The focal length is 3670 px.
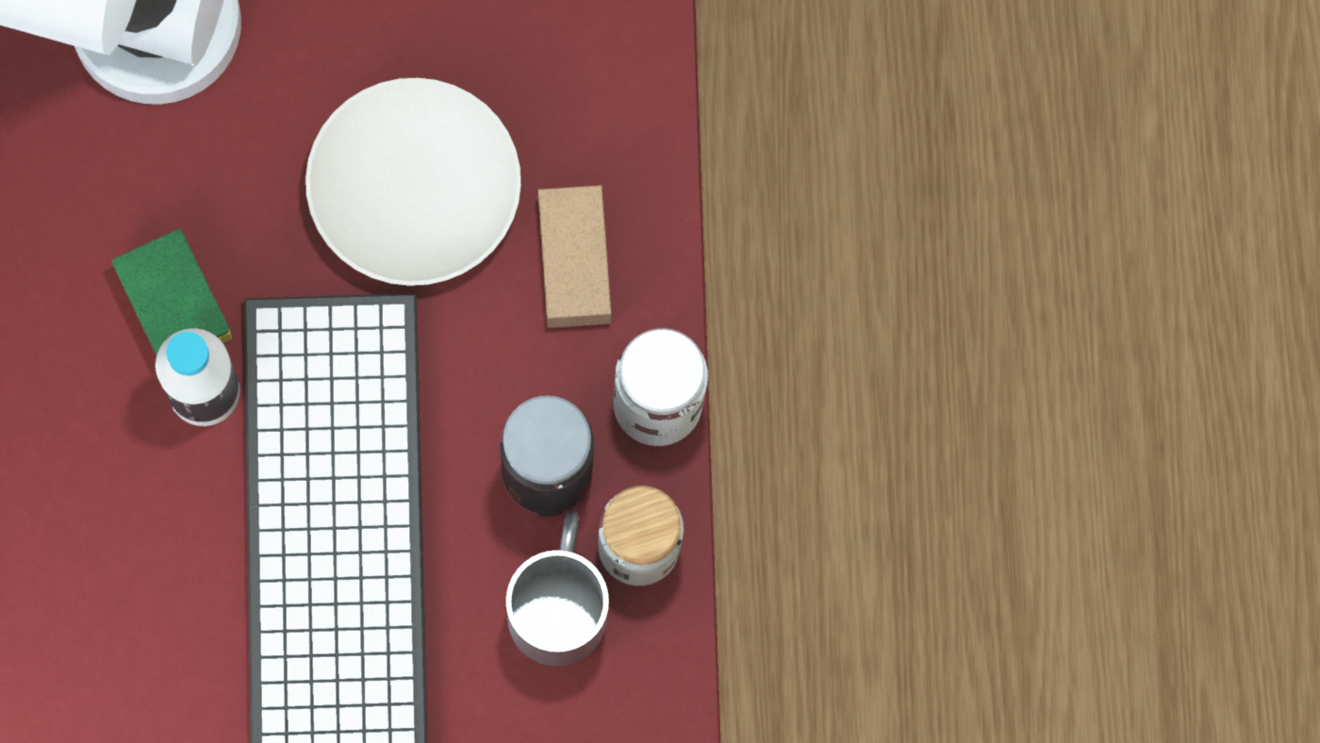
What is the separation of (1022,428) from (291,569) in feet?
3.77

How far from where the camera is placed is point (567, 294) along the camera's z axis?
2.76 meters

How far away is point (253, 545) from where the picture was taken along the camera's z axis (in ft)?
8.95

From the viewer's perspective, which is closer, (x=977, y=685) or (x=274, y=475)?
(x=274, y=475)

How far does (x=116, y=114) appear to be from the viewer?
110.66 inches

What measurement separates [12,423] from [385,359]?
28.4 centimetres

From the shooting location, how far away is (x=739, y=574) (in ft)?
11.92

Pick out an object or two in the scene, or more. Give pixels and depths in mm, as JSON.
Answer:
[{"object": "jar", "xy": [659, 387], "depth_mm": 2653}, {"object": "keyboard", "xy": [335, 520], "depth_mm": 2735}]

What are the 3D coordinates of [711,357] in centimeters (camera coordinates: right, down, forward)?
(5.2, -1.4, 368.0)

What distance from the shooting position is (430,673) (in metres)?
2.73

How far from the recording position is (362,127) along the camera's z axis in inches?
110.19

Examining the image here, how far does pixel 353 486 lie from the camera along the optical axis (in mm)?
2738

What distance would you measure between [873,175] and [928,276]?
11.8 centimetres

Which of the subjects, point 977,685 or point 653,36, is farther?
point 977,685

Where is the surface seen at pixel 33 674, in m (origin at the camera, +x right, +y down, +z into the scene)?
(-0.464, 0.225, 2.718)

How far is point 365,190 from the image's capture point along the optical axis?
2.80m

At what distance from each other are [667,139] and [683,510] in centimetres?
29.0

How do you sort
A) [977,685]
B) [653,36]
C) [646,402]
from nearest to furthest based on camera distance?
[646,402], [653,36], [977,685]
